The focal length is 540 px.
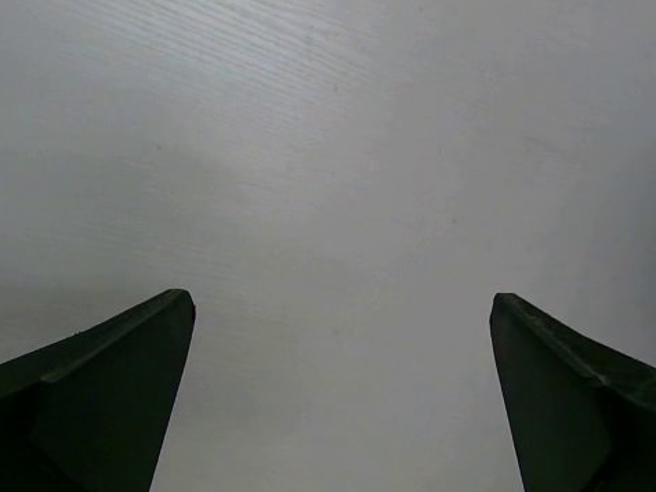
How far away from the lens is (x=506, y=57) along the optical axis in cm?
38.7

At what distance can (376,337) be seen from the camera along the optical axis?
403mm

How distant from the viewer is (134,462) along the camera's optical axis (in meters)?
0.12

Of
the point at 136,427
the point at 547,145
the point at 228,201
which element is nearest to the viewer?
the point at 136,427

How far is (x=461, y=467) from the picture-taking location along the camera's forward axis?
45.9 centimetres

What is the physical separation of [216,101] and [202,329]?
0.14 meters

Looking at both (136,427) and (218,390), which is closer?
(136,427)

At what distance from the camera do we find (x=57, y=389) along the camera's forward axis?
8.8 cm

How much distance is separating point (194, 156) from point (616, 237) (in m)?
0.36

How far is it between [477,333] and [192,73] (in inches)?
11.25

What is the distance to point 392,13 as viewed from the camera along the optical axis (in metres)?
0.35

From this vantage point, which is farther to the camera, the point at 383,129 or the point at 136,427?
the point at 383,129

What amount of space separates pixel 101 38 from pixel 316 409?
10.99 inches

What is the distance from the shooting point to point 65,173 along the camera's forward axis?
313mm

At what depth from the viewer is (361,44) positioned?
0.35 m

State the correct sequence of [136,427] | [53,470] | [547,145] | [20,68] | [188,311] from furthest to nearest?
[547,145], [20,68], [188,311], [136,427], [53,470]

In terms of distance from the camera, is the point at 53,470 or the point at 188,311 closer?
the point at 53,470

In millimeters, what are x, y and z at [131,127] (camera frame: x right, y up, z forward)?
(-113, 68, 318)

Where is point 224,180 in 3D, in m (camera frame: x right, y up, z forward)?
(-0.064, 0.041, 0.342)

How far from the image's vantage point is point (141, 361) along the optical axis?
0.395ft

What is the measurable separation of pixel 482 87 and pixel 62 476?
1.206 ft

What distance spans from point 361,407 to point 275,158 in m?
0.20

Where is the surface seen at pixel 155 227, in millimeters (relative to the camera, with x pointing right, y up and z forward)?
(-104, 11, 335)
